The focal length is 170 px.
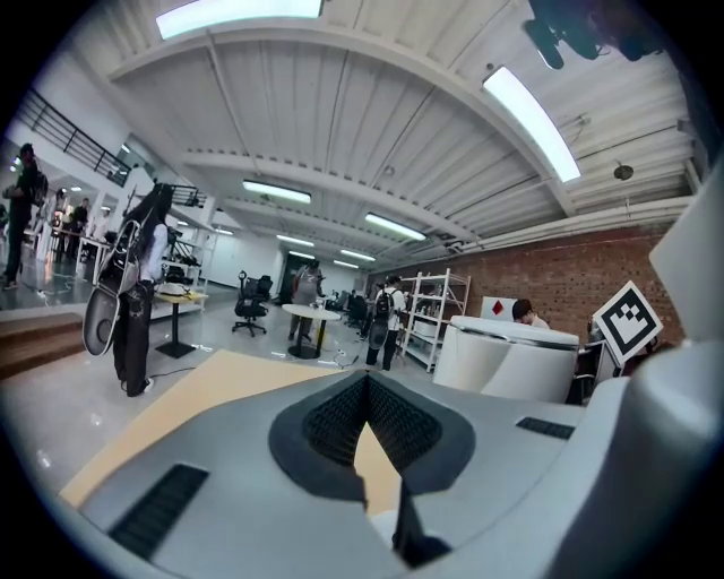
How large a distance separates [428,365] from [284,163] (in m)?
4.205

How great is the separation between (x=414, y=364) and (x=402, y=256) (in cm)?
347.0

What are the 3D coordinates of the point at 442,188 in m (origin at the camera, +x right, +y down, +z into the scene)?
(1.139, -1.446, 2.164)

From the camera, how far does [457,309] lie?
131.50 inches

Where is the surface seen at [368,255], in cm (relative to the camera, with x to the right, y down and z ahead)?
(11.9, -108.1, 564.5)

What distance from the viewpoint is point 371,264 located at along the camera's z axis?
236.09 inches

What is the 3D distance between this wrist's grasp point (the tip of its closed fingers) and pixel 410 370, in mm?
3282

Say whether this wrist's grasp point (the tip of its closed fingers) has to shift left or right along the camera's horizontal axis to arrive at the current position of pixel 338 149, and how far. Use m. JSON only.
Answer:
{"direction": "left", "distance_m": 0.337}

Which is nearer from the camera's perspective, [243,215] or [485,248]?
[485,248]

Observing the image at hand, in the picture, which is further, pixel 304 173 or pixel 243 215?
pixel 243 215

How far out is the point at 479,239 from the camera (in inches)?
116.85

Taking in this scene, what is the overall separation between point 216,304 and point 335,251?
397.7 cm

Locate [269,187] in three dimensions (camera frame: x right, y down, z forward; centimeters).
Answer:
(-148.4, -157.1, 225.4)

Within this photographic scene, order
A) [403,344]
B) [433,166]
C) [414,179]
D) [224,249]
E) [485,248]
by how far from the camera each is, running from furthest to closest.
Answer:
[224,249]
[403,344]
[485,248]
[414,179]
[433,166]

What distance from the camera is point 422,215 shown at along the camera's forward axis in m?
2.797

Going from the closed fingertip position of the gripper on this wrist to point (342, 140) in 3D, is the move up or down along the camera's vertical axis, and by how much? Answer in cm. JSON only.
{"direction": "up", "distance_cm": 180.4}

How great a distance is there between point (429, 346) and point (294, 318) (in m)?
3.096

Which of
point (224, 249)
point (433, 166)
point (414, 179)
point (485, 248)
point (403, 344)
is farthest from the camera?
point (224, 249)

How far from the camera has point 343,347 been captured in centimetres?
346.9

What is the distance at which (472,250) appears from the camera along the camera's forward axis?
10.070ft

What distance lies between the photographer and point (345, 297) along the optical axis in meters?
6.030

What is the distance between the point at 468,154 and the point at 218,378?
2.671 metres

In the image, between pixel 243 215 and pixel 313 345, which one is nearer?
pixel 313 345

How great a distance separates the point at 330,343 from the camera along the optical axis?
3.555 m

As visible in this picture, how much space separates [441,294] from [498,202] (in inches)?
82.05

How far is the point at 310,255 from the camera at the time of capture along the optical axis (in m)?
5.666

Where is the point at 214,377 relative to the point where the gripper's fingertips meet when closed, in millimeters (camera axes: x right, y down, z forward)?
(-578, 289, 370)
